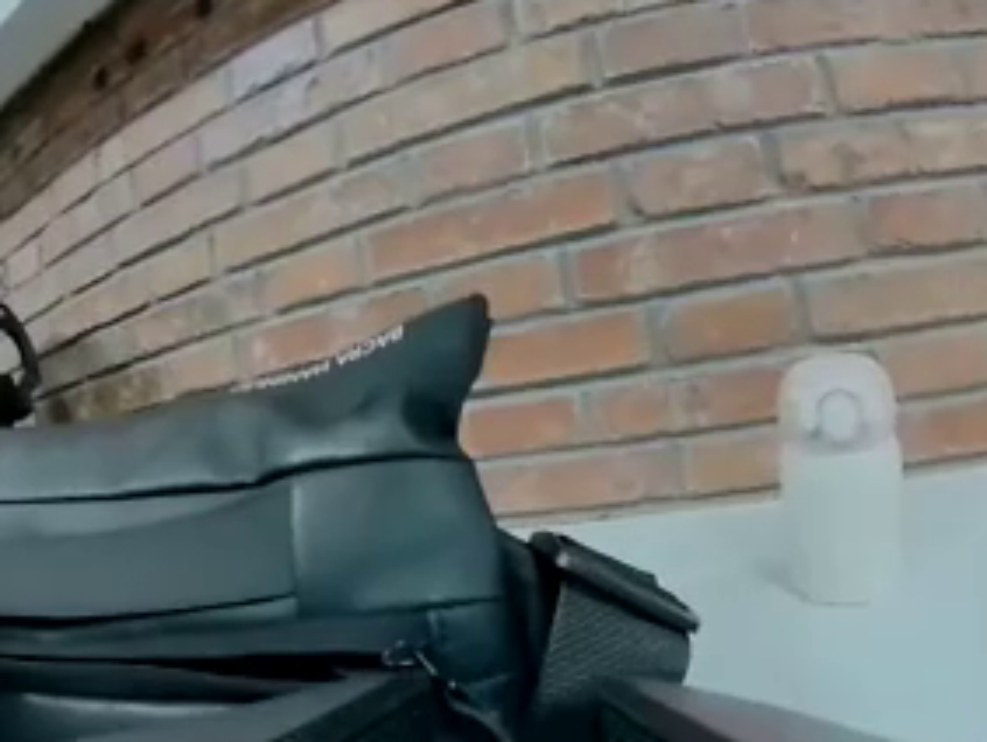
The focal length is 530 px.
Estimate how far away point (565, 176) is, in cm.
40.8
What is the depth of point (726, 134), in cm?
37.1
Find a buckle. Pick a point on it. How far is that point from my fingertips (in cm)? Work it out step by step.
Where the fingertips would meet: pixel (492, 665), depth ≈ 10.7 cm
Buckle: pixel (607, 575), depth ≈ 12.2 cm
Ahead = object depth - fingertip depth = 12.2 - 10.7 = 1.5 cm
Right of the fingertips ≈ 2.6 cm
Down from the fingertips ≈ -1.5 cm
Total distance = √(ahead² + right² + down²) = √(1.5² + 2.6² + (-1.5)²) = 3.4 cm
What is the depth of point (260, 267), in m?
0.493
